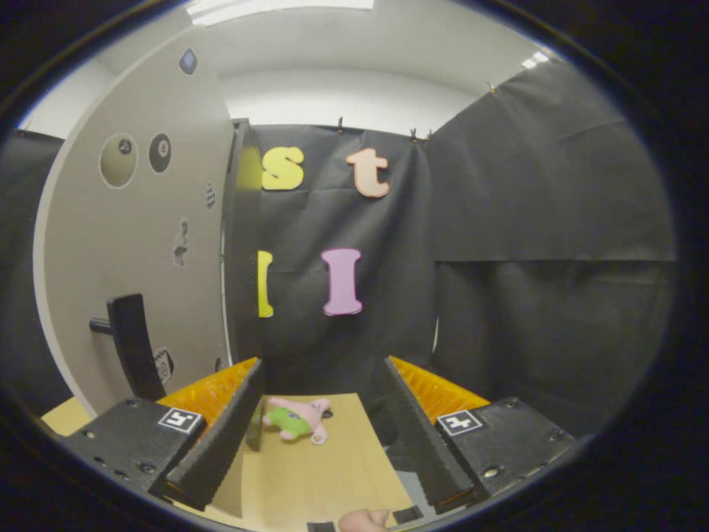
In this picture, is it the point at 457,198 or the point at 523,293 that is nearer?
the point at 523,293

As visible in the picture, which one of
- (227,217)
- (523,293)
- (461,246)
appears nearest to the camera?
(227,217)

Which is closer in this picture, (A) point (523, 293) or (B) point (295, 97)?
(A) point (523, 293)

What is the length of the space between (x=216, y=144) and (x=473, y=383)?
3.591 ft

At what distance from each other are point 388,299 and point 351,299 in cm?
15.8

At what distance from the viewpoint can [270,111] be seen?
104.9 cm

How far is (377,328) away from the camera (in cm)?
99.4

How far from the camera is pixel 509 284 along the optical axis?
617mm

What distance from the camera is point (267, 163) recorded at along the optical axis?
2.956ft

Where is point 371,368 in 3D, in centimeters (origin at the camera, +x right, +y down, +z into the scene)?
(8.9, 53.0, 98.9)

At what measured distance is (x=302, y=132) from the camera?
0.935 m

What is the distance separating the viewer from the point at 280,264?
918 millimetres

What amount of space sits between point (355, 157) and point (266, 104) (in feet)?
2.571

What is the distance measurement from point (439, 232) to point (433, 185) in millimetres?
249

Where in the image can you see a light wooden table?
(314, 473)

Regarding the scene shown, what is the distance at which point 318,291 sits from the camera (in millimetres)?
943

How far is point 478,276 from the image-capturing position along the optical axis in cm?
76.3

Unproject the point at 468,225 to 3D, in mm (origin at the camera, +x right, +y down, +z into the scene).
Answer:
(421, -166, 787)
